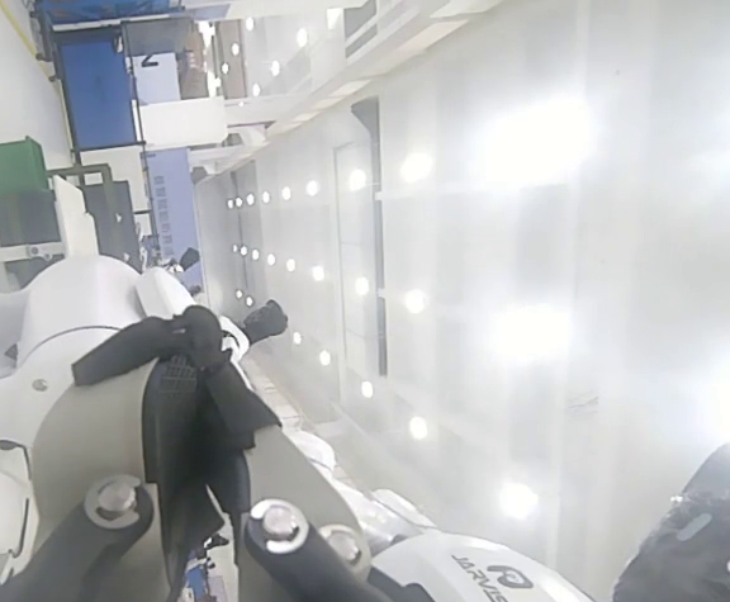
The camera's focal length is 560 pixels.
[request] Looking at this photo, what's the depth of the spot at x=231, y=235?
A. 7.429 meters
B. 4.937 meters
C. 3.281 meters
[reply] A. 7.429 meters
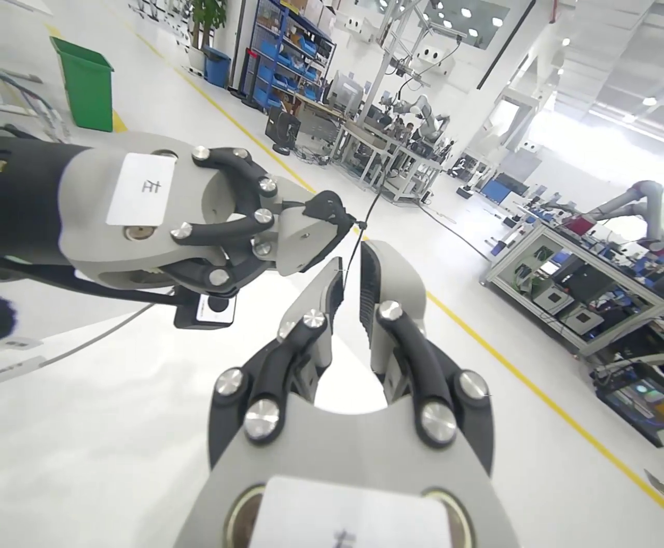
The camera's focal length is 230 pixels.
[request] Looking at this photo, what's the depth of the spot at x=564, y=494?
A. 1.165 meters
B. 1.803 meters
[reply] A. 1.165 meters
